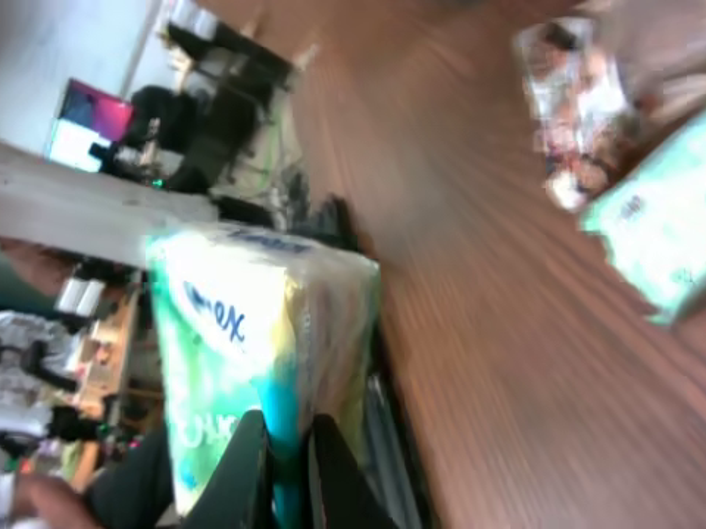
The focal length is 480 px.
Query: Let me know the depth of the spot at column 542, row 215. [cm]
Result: 34.4
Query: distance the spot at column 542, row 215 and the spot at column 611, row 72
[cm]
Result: 9.7
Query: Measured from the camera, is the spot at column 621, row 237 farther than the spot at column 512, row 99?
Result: no
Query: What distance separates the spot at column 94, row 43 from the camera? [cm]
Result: 298.4
